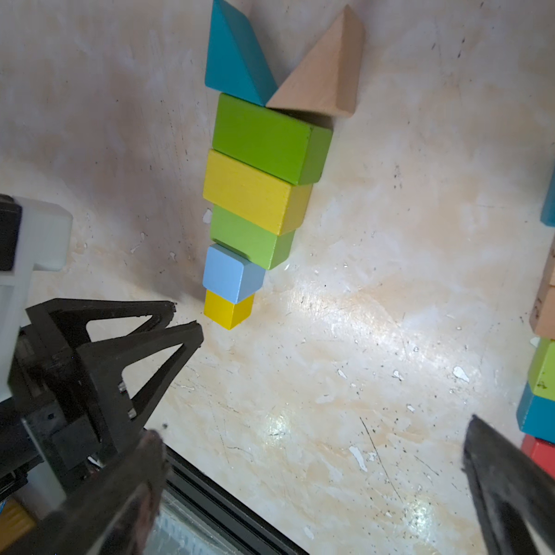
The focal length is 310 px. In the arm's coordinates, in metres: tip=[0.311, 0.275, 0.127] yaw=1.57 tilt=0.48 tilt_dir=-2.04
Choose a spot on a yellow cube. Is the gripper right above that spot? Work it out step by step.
Yellow cube: at (228, 313)
Spot straight below the gripper: (394, 311)
Gap right in the image ≈ -0.109 m
Gap up in the image ≈ -0.009 m
Image right, in the arm's axes = (cos(yaw), sin(yaw)) = (cos(1.57), sin(1.57)) = (0.001, 1.000)
Image up, in the arm's axes = (-sin(yaw), cos(yaw)) = (-1.000, 0.001)
Move = gap right · image right + gap up · image up = -0.109 · (0.001, 1.000) + (-0.009) · (-1.000, 0.001) = (0.009, -0.109) m
New position = tip + move = (0.311, 0.275) + (0.009, -0.109) = (0.320, 0.166) m
Length of the move = √(0.009² + (-0.109)²) = 0.109 m
Lined up (within 0.02 m)? 0.109 ≥ 0.02, so no
